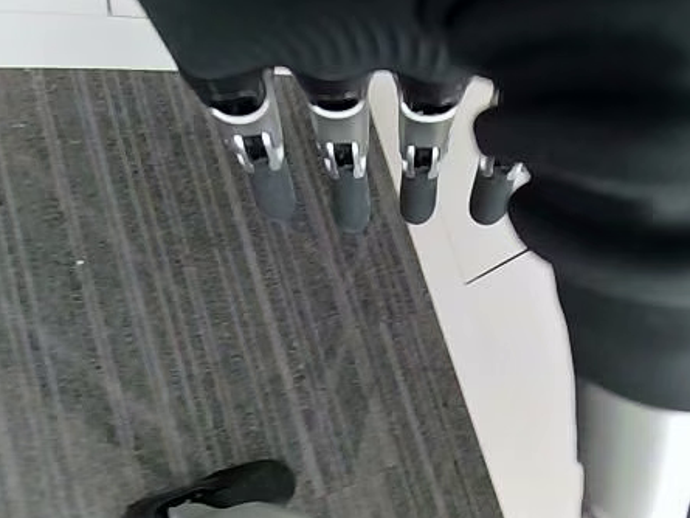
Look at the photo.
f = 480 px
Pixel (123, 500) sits 54 cm from the camera.
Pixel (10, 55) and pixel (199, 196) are 25 cm apart.
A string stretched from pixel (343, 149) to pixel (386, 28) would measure 10 cm.
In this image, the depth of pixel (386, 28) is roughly 7 cm.
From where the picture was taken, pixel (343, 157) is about 17 cm away.
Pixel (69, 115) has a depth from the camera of 68 cm.
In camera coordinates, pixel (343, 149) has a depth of 17 cm.
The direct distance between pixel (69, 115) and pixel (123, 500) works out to 46 cm.
